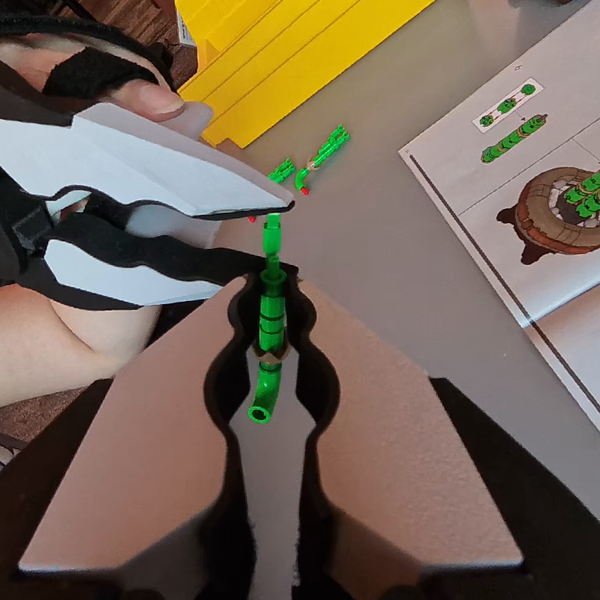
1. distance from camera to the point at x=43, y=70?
6.7 inches.
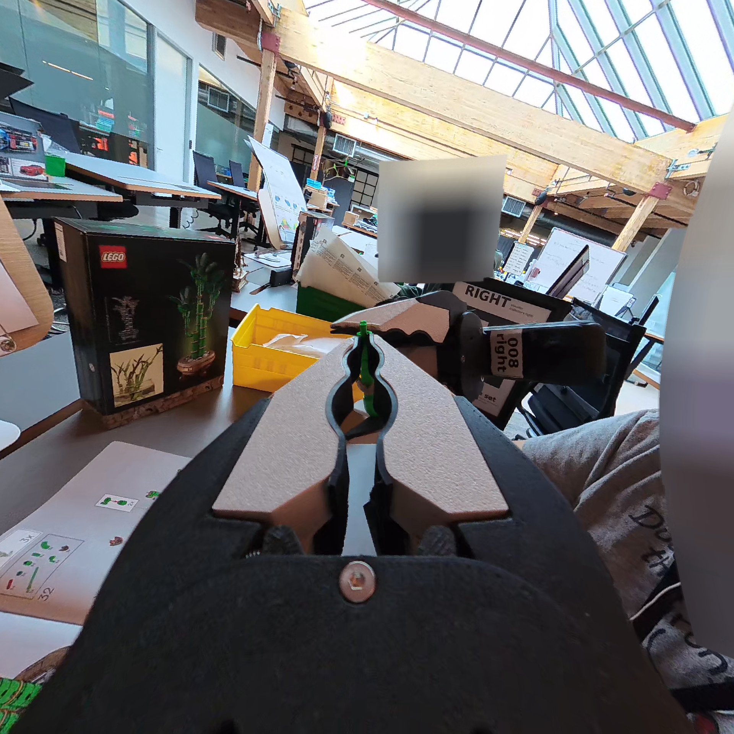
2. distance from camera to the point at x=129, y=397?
16.9 inches.
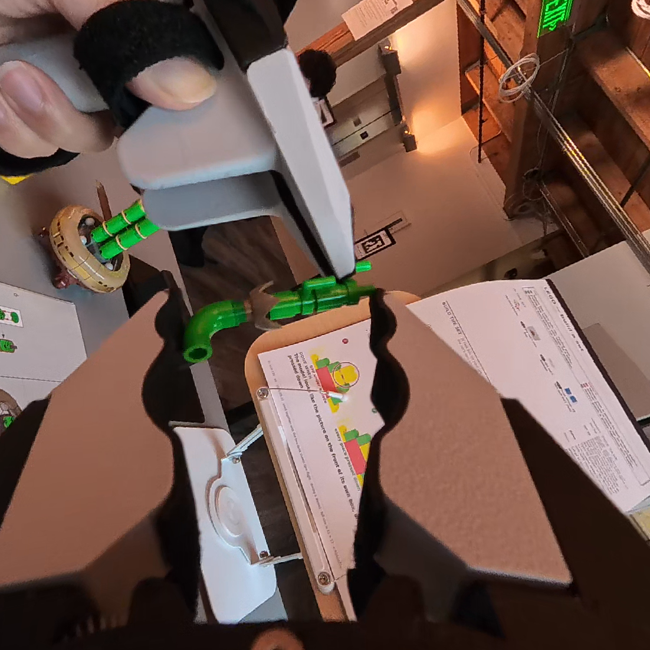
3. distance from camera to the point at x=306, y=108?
5.3 inches.
